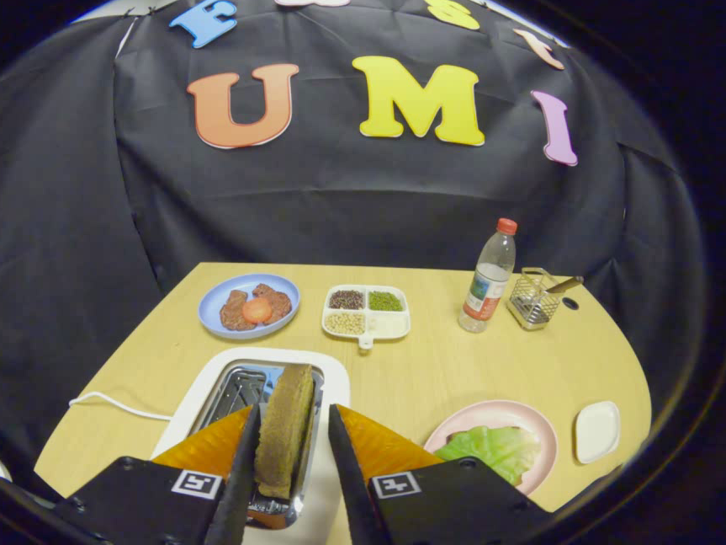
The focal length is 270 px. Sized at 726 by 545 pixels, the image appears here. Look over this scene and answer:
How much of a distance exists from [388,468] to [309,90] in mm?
831

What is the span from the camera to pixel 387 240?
80.0 centimetres

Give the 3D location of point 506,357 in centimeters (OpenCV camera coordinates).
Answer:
(27.0, 16.6, 42.0)

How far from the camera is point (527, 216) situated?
77.4 cm

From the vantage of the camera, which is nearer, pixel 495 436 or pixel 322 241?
pixel 495 436

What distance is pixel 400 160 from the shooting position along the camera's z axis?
2.280ft

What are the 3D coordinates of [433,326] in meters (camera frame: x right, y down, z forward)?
(0.139, 0.115, 0.500)

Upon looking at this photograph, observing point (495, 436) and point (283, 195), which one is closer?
point (495, 436)

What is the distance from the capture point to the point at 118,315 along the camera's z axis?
22.09 inches

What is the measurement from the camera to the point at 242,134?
1.976ft

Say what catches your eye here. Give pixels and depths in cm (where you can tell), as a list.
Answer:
- leafy greens [491, 451]: 21.5 cm
- clear bottle [489, 278]
- pink plate [530, 416]
- blue plate [215, 303]: 49.2 cm
- tomato slice [257, 310]: 47.1 cm
- small white dish [598, 432]

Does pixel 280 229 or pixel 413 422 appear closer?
pixel 413 422

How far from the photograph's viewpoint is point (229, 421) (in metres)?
0.099

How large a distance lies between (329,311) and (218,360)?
0.317 meters

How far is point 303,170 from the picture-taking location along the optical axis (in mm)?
682

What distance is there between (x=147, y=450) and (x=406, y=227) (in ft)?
2.708

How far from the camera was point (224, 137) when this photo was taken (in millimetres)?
594

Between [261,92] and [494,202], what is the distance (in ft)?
2.526
